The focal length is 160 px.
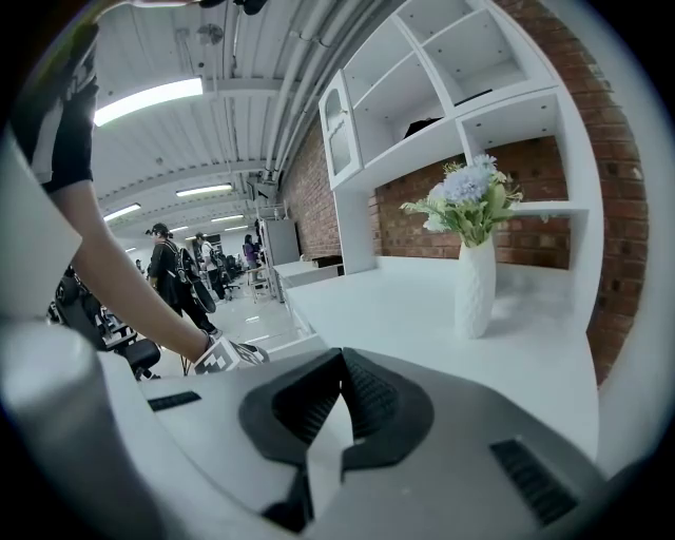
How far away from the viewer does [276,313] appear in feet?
7.483

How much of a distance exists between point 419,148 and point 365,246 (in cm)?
61.1

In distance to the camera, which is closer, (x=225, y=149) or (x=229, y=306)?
(x=225, y=149)

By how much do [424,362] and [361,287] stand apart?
45.4 centimetres

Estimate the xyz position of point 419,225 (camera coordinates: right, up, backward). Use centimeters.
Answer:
(39.9, 22.7, -74.8)

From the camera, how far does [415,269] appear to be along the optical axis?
29.93 inches

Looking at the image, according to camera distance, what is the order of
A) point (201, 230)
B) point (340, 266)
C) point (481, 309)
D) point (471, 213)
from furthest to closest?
1. point (201, 230)
2. point (340, 266)
3. point (481, 309)
4. point (471, 213)

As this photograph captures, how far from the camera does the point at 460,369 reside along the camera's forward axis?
0.193 m

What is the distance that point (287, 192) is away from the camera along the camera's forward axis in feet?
9.496

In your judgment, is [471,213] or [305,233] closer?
[471,213]

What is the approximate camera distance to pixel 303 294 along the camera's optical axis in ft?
2.242

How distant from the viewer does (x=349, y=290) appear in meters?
0.654

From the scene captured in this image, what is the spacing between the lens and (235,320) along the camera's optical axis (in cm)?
218.0

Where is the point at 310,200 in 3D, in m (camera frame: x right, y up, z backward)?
(-0.393, 0.896, -1.958)

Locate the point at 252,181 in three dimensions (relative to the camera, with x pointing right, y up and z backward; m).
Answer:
(-1.923, 1.917, -2.959)

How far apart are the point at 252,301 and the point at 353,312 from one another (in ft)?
10.399

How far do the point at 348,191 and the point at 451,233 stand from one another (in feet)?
1.970

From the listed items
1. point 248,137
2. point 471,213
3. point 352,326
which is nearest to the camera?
point 471,213

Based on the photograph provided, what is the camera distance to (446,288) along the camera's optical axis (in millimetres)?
498

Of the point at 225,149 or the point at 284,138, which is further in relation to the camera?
the point at 225,149

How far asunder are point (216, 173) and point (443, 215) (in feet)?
11.654

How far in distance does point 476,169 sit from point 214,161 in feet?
11.859

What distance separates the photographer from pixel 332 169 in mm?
784
